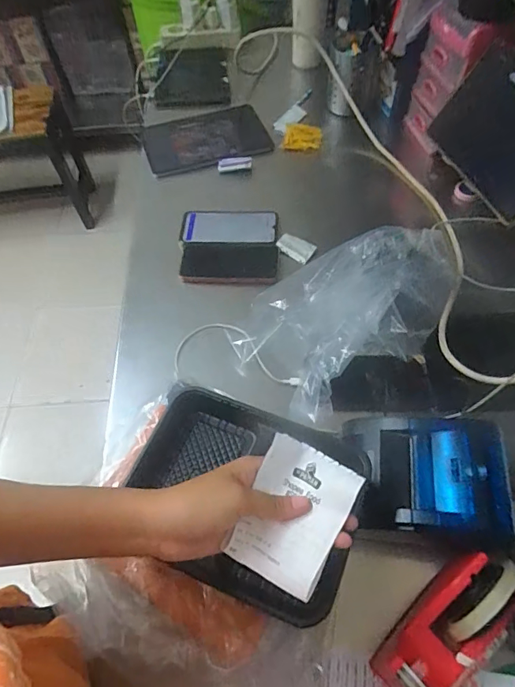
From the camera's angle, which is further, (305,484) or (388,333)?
(388,333)

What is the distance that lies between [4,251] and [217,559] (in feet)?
5.453

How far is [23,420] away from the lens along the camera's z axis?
1.441 m

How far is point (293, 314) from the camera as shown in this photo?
64.3 centimetres

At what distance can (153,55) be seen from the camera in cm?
109.9

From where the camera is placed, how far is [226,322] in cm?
69.3

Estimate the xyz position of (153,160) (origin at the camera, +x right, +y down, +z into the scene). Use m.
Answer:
(-0.215, -0.378, 0.940)

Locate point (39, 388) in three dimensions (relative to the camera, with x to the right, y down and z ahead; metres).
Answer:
(-0.710, 0.146, 1.479)

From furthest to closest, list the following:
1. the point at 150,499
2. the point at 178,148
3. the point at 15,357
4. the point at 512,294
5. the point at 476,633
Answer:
the point at 15,357 > the point at 178,148 > the point at 512,294 > the point at 476,633 > the point at 150,499

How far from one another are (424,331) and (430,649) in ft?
1.207

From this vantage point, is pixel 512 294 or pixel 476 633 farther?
pixel 512 294

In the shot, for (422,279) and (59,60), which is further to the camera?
(59,60)

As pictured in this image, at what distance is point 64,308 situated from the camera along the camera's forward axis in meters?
1.650

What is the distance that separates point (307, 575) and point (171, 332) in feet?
1.457

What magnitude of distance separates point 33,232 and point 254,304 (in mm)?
1387

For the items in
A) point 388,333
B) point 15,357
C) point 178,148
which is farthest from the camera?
point 15,357

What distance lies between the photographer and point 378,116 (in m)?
0.983

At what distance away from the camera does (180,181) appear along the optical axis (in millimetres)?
1632

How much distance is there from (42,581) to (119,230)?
144.5cm

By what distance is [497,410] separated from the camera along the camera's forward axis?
64.2 centimetres

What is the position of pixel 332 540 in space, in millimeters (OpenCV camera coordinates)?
(55, 146, 336)

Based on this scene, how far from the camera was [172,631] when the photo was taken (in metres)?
0.432

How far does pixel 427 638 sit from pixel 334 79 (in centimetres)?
99.5
